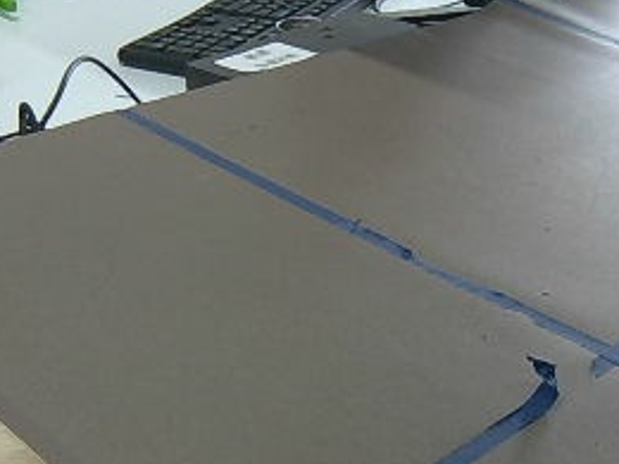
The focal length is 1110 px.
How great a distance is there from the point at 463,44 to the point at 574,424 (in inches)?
20.15

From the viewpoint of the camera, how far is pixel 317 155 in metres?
0.70

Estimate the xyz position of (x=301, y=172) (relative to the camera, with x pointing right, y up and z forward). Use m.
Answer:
(-0.004, 0.035, 0.682)

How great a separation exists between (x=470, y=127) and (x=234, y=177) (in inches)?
6.92

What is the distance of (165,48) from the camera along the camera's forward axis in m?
1.14

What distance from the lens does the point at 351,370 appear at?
1.617ft

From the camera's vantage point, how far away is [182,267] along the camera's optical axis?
576mm

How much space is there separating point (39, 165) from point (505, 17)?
0.47m

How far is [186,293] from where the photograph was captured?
0.55 meters

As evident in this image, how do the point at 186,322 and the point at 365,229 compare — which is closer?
the point at 186,322

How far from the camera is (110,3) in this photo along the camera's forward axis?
1.33 metres

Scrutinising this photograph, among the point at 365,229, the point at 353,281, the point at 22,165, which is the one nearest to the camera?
the point at 353,281

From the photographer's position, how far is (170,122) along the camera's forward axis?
74.7 cm

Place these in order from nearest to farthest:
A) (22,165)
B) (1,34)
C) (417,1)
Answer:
(22,165)
(1,34)
(417,1)

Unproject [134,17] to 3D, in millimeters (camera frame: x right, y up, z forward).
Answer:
(-190, 234, 1291)

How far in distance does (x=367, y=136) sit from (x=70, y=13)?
2.166 feet

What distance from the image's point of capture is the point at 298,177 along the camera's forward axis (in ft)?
2.21

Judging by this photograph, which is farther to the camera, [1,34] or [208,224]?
[1,34]

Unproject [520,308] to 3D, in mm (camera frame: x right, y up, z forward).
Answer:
(104, -37, 540)

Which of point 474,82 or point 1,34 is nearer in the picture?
point 474,82

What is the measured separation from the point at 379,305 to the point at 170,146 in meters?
0.23

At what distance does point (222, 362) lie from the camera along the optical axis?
1.633 feet

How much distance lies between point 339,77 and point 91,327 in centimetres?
36.7
